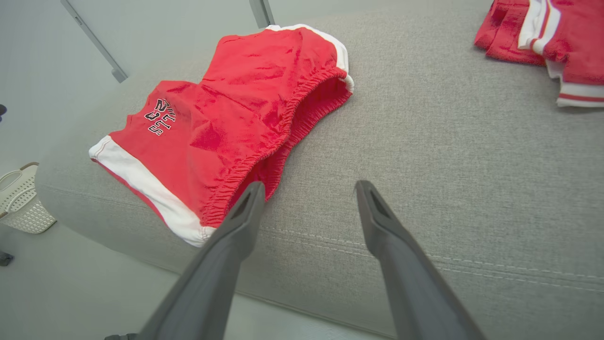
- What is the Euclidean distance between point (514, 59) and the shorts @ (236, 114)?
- 27.4 centimetres.
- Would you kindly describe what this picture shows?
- A dark two-fingered gripper is held over a grey fabric surface, with a red and white pair of shorts lying on the left and more red and white clothing at the top right.
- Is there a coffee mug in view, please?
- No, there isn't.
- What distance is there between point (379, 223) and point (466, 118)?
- 16.3 centimetres.
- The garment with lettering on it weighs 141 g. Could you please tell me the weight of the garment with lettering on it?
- 141 g
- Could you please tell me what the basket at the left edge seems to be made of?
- It seems to be made of plastic.
